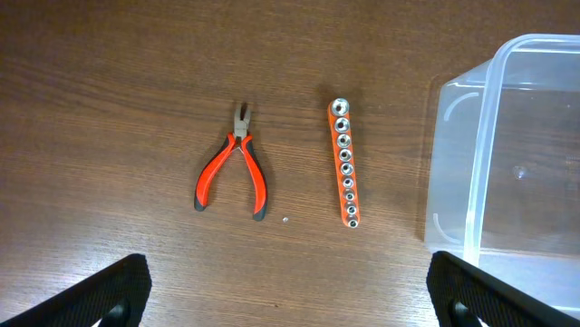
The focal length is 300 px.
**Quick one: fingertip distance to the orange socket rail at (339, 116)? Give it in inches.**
7.6 in

